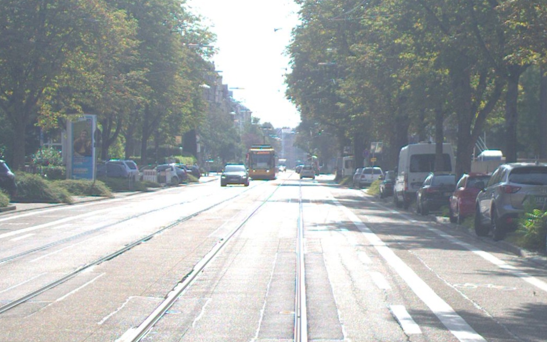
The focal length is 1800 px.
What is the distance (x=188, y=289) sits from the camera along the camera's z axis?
871 inches

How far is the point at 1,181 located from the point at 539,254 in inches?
966

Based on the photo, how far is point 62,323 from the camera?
1705cm

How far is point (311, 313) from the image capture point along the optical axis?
19.0 meters

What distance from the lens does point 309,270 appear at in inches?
1027

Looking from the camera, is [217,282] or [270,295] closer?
[270,295]

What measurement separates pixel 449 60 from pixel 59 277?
98.8 ft

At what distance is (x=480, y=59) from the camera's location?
5239 cm

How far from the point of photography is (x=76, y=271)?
25081mm

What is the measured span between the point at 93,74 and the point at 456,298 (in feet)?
196

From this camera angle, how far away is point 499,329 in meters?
17.5

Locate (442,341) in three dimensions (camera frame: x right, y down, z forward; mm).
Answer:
(1494, 1499, 15961)

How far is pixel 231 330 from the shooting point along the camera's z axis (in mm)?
16638

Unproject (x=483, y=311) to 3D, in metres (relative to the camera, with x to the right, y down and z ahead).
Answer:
(2.29, 1.51, 19.59)

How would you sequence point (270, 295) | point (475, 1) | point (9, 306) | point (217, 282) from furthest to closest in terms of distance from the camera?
point (475, 1) > point (217, 282) > point (270, 295) > point (9, 306)

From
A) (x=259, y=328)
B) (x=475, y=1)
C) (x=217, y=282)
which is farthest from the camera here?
(x=475, y=1)

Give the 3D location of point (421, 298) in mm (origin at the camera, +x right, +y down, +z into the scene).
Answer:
(1721, 1477, 20975)

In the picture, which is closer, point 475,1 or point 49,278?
point 49,278

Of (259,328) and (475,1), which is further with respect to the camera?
(475,1)

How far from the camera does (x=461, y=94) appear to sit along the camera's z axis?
63.2 metres

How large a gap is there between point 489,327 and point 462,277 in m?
8.11

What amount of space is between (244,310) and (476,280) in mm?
6628

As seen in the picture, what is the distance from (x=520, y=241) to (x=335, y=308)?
16963 millimetres
